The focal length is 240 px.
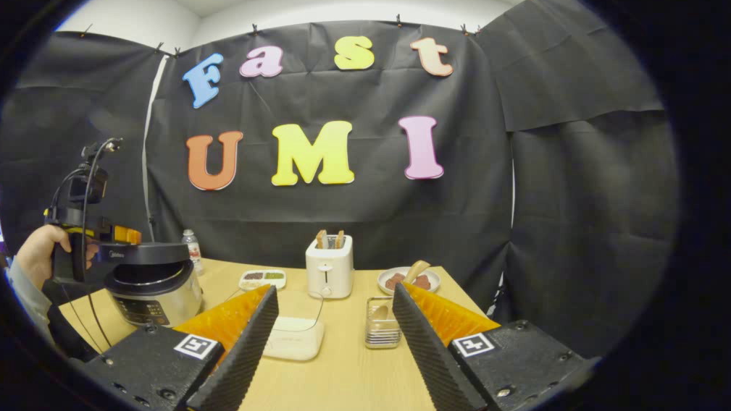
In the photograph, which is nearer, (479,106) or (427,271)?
(427,271)

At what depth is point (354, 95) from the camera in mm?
969

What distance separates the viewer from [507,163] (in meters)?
0.965

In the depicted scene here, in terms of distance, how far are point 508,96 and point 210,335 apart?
133.4cm

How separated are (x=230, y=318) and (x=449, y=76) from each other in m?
1.304

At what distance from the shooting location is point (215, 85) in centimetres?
84.6

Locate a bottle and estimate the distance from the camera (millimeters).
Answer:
[193,249], 646 millimeters

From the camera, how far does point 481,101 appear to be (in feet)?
3.132

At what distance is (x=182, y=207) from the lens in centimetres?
83.8

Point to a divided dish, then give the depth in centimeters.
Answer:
[262, 279], 71.4 centimeters

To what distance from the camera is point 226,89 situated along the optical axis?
86.5 cm

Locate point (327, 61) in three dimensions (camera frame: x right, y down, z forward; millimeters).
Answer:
(-162, -817, 937)

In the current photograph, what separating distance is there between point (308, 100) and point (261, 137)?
297mm

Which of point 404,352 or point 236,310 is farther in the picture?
point 404,352

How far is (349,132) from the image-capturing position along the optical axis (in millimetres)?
972

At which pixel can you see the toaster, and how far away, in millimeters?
(330,266), 613 millimeters

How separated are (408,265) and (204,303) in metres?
0.815

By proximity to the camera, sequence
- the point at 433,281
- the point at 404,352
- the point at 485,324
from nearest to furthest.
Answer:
the point at 485,324
the point at 404,352
the point at 433,281

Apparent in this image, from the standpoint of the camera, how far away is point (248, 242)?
93.0 cm

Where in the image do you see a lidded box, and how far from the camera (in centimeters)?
(293, 337), 39.7 centimeters

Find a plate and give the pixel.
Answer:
(408,281)

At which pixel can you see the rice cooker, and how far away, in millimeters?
[153, 284], 277 millimeters

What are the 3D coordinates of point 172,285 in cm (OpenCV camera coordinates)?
(-37.8, 19.4, 31.8)
